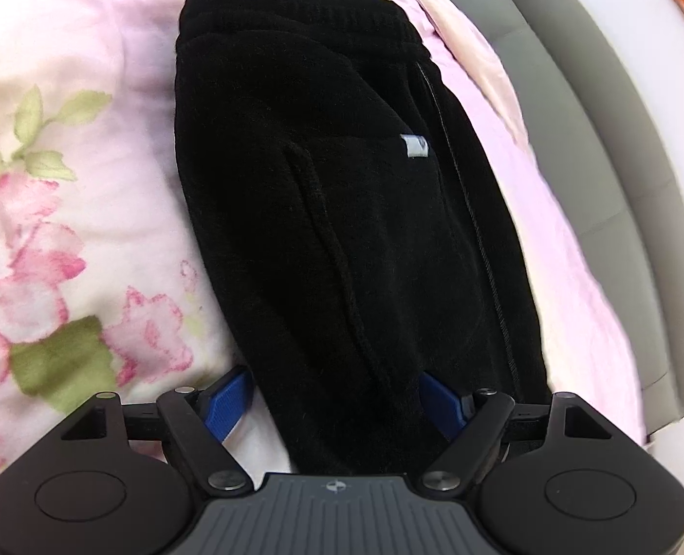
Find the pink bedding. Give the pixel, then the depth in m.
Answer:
[65,168], 0.098 m

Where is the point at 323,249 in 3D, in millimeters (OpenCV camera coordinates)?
(-7, -11, 141)

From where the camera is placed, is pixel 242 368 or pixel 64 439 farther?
pixel 242 368

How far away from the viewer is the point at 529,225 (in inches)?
20.67

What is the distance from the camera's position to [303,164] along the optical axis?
14.2cm

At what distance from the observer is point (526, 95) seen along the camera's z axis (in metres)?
0.876

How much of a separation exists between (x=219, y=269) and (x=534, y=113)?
1.079 meters

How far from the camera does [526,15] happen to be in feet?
2.638

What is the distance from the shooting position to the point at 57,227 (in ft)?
0.303

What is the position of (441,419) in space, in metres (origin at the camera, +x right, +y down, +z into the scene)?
(0.034, 0.047, 0.112)

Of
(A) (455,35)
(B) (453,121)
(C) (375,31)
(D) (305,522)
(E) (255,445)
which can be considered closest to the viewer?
(D) (305,522)

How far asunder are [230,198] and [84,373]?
84 millimetres

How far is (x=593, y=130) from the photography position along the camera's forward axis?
0.836 m

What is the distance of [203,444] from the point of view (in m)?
0.070

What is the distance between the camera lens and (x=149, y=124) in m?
0.128

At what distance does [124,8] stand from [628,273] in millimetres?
1280

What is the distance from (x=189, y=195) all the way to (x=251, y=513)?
120 millimetres

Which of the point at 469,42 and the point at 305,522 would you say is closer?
the point at 305,522
